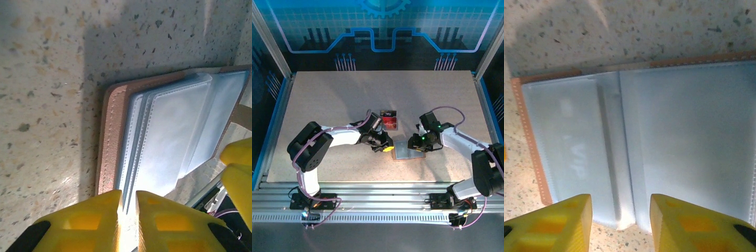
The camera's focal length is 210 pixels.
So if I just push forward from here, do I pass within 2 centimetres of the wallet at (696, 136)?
No

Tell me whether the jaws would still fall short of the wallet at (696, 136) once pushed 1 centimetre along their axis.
Yes

